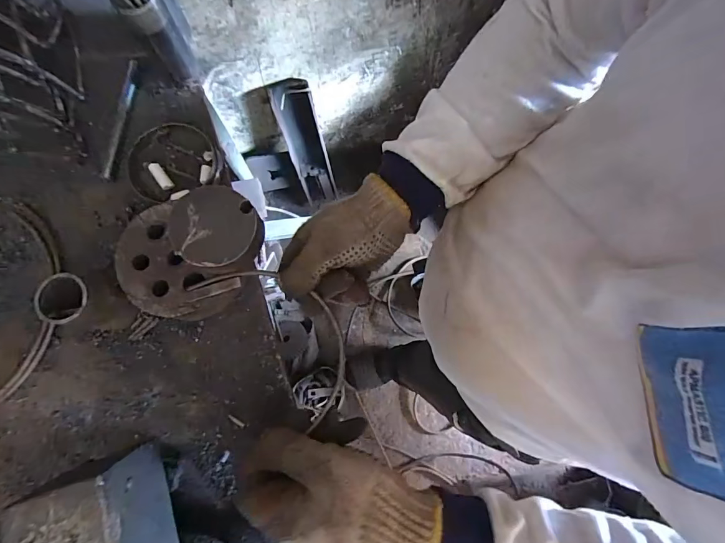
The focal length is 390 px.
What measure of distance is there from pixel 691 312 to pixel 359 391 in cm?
112.7

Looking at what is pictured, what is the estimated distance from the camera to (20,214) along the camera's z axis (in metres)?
0.401

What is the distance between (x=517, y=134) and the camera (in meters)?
0.333

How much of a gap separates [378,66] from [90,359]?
93.8 centimetres

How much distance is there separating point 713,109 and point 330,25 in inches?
33.85

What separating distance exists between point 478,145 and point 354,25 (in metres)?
0.704

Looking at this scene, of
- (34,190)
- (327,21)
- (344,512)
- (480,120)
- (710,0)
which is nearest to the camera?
(710,0)

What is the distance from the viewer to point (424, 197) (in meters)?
0.348

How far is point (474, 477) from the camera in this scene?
115.1 centimetres

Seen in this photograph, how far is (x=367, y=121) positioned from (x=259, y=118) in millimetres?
350

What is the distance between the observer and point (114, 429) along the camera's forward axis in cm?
36.1

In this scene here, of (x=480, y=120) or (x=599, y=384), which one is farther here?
(x=480, y=120)

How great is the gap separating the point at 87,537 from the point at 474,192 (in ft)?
1.214

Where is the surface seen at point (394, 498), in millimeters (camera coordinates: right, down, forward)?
(21, 147, 250)

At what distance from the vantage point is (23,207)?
1.325 ft

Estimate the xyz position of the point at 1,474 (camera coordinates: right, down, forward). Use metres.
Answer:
(-0.329, 0.185, 0.352)

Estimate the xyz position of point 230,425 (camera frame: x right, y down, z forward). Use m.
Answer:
(-0.122, 0.143, 0.358)

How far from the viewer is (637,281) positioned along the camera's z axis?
0.181 metres

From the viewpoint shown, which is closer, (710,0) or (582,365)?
(710,0)

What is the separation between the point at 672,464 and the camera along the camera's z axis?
0.565ft

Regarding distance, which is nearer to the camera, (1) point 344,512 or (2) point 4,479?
(1) point 344,512

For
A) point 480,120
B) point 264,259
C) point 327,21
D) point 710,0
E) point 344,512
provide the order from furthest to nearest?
point 264,259, point 327,21, point 480,120, point 344,512, point 710,0

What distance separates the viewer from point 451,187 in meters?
0.334
